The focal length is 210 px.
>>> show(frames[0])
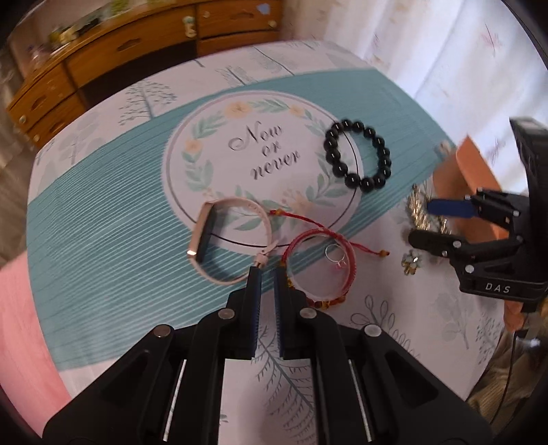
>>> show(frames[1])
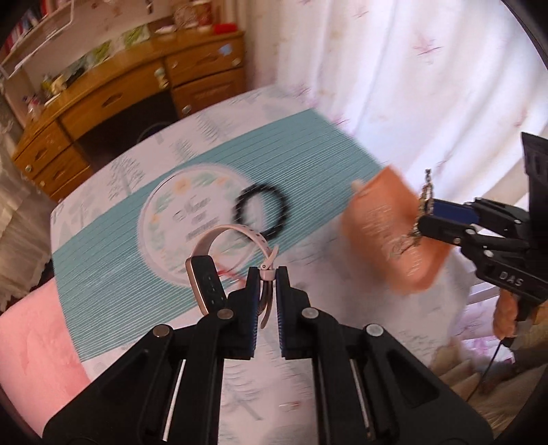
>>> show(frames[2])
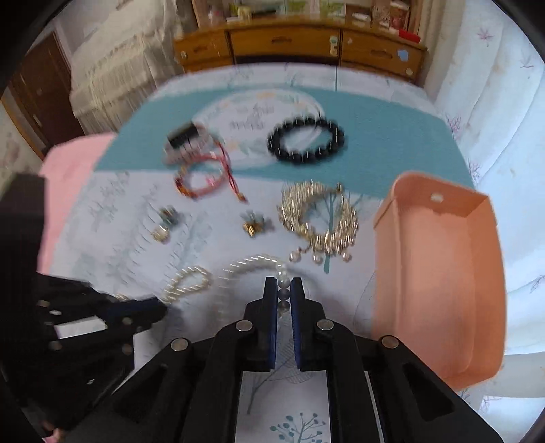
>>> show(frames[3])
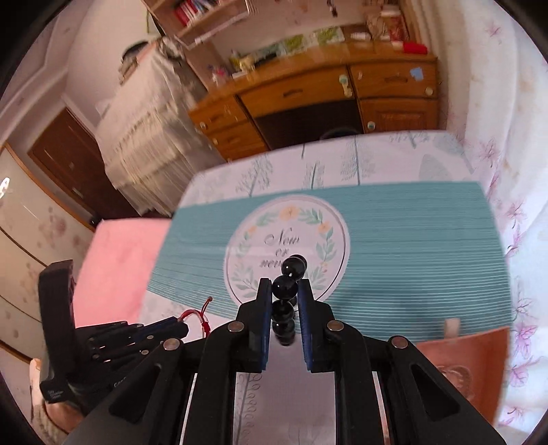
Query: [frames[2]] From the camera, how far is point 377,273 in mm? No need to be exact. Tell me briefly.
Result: About 161 millimeters.
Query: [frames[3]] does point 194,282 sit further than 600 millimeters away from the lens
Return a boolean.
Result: false
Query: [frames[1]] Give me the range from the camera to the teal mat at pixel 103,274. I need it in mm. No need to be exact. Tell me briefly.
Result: Estimated at 254 millimeters.
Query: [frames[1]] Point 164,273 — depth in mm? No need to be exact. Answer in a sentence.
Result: Point 164,273 sits about 264 millimeters away.
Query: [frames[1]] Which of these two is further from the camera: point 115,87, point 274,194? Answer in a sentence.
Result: I think point 115,87.
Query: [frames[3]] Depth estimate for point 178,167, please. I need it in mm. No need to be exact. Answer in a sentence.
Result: The depth is 1199 millimeters.
